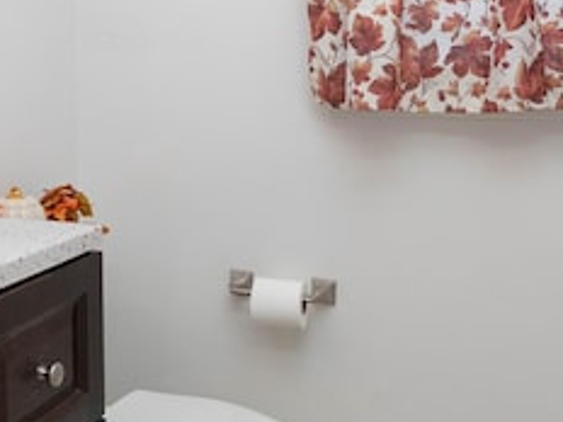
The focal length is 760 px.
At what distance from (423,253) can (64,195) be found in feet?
2.81

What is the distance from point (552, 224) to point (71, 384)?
3.79ft

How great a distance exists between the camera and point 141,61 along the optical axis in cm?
201

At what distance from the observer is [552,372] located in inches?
74.2

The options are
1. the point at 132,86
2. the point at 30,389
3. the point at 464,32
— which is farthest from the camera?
the point at 132,86

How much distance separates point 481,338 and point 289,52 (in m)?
0.81

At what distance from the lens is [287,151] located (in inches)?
76.6

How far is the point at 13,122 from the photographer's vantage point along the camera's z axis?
1.79m

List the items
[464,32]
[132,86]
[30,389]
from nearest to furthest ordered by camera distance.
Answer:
[30,389], [464,32], [132,86]

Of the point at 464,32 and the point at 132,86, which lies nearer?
the point at 464,32

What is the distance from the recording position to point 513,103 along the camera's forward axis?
1.70m

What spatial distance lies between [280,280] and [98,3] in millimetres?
892

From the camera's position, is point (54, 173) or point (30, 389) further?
point (54, 173)

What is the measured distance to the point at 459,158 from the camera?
1.85m

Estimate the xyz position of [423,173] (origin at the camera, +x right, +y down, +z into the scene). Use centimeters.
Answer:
(32, -10, 187)

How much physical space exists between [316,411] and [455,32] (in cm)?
99

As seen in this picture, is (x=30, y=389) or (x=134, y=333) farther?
(x=134, y=333)

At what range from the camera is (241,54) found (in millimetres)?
1936

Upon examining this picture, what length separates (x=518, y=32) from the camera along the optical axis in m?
1.69

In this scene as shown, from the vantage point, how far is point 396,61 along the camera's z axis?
1747mm

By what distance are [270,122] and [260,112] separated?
0.12 feet

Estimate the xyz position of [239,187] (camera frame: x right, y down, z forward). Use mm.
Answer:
(-116, -64, 2001)

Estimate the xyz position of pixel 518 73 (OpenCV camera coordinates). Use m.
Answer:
(0.49, -0.30, 1.69)
